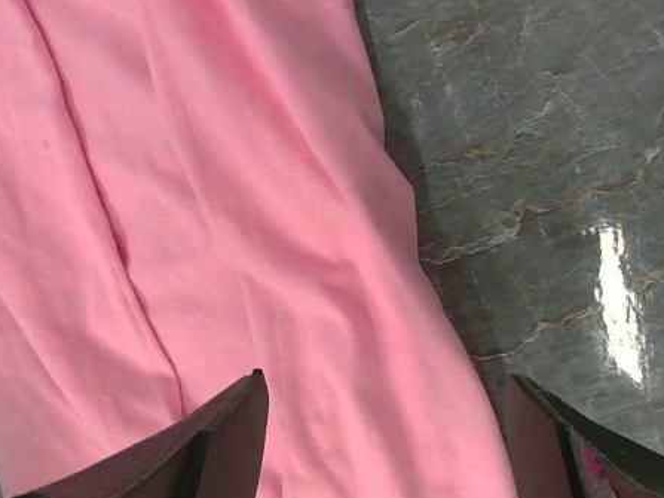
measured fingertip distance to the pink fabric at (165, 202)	12.8 centimetres.
